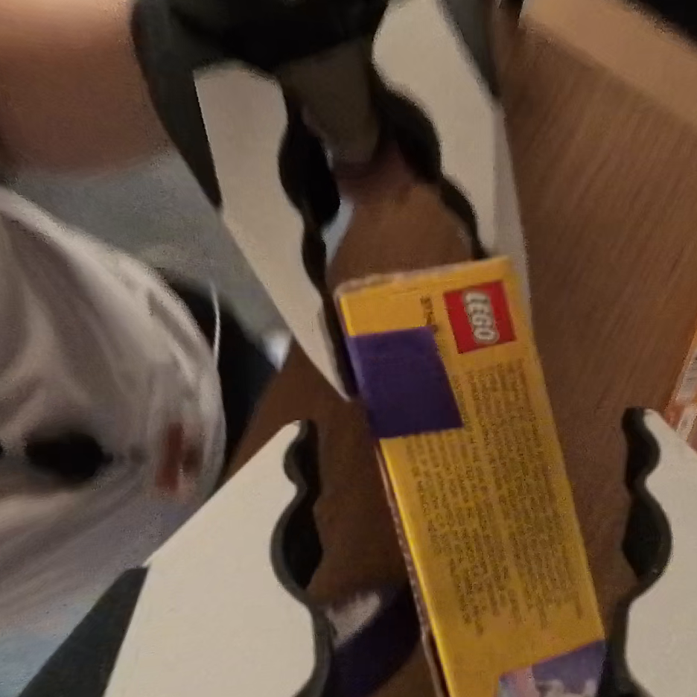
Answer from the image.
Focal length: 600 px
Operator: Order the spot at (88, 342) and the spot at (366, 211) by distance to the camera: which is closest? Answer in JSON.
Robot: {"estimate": "spot at (366, 211)"}
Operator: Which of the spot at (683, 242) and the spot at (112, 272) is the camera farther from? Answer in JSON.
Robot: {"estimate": "spot at (112, 272)"}
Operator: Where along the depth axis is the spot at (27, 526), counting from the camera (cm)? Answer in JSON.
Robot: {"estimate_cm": 39.3}
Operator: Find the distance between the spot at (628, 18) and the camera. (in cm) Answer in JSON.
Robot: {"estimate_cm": 39.7}
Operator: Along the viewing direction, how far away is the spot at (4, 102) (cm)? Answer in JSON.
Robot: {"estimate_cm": 38.7}
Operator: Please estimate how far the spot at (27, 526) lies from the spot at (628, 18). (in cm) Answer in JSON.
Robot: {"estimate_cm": 48.2}
